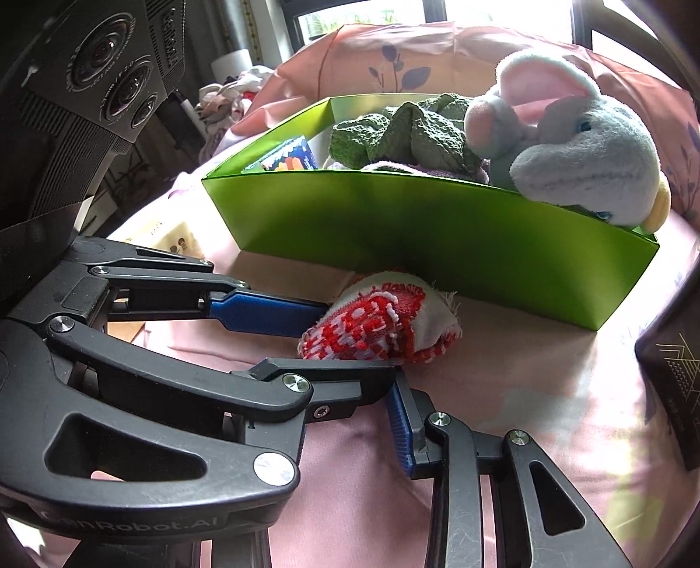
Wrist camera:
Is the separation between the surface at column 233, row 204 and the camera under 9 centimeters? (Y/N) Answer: N
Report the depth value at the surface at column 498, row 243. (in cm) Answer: 10.5 centimeters
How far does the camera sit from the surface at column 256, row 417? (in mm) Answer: 52 millimeters
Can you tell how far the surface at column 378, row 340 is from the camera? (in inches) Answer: 4.0 inches
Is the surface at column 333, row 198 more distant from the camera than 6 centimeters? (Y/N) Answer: Y
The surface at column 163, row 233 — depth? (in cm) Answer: 16.9 centimeters
